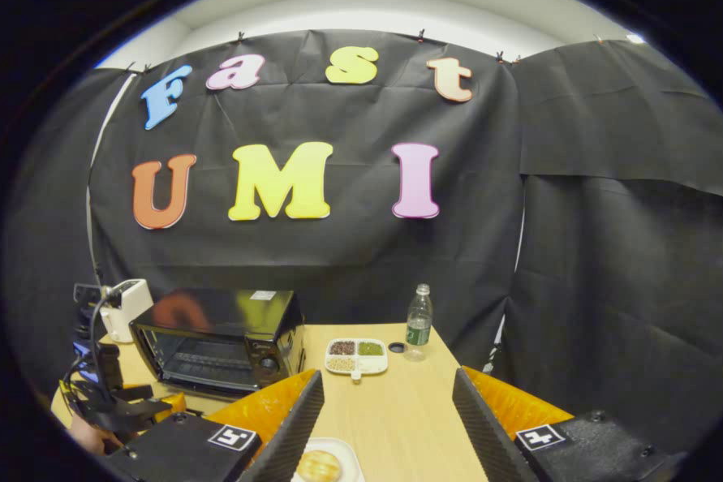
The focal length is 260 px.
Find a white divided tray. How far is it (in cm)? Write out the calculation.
Location: (368, 363)
Opposite edges: (324, 359), (387, 359)
Span in pixels = 387 - 324 = 63 px
Real span: about 15.2 cm
Distance from the camera = focal length * real span / span in pixels = 260 * 15.2 / 63 = 62.7 cm
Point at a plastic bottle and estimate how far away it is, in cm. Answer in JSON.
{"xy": [419, 315], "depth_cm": 59.1}
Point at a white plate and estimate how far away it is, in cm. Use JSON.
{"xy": [350, 461], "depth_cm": 31.8}
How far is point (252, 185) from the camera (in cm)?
75.8
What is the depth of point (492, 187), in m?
0.898
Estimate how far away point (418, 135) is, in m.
0.822
